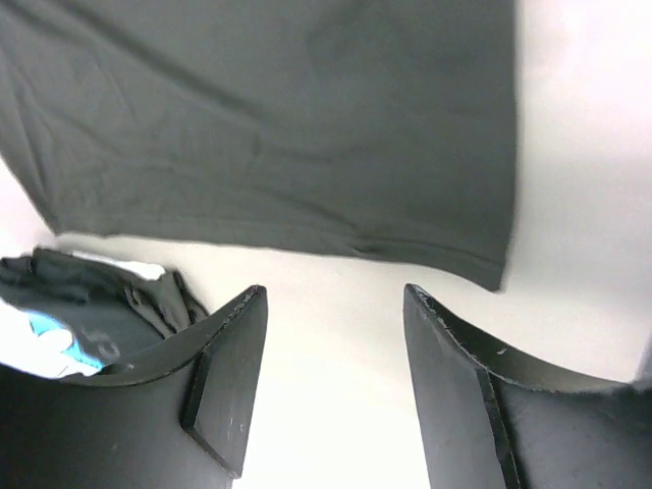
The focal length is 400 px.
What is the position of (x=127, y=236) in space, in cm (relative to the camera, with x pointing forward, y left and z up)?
(39.3, 20.2, 0.8)

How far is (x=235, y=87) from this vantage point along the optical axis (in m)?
0.243

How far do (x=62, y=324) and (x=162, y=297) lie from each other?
0.132m

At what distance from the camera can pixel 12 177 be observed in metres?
0.425

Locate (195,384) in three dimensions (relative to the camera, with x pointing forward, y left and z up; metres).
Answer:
(0.077, 0.026, -0.027)

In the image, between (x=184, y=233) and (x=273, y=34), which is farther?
(x=184, y=233)

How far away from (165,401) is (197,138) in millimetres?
249

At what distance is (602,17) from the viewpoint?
0.156m

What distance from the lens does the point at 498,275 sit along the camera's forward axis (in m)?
0.236

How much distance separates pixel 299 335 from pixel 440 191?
0.711 feet

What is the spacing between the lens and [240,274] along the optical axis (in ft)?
1.185

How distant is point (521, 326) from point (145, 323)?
35.1 cm

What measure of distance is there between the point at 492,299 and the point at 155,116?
0.268 meters

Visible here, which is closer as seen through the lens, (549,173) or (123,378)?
(123,378)

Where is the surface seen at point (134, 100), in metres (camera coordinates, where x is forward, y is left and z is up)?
(0.283, 0.141, 0.104)

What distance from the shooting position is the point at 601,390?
4.3 centimetres

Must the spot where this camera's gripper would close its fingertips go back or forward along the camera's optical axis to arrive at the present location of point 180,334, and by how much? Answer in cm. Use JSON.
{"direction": "back", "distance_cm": 5.1}

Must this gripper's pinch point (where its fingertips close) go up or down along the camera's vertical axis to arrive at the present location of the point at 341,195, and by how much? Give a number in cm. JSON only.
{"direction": "up", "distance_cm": 5.2}

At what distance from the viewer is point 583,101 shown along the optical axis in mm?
176

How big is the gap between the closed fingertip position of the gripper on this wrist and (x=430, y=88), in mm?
119

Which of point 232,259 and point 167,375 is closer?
point 167,375

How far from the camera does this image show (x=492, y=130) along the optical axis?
197 mm

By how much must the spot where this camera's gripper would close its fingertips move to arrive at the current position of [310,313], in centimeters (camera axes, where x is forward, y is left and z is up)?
(20.5, 2.0, -4.1)

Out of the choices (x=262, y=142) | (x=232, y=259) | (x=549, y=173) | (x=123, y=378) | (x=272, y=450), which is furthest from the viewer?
(x=272, y=450)

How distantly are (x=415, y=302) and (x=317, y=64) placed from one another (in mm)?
148

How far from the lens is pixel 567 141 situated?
0.188 m

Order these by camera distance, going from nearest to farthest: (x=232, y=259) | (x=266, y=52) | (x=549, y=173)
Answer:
(x=549, y=173)
(x=266, y=52)
(x=232, y=259)
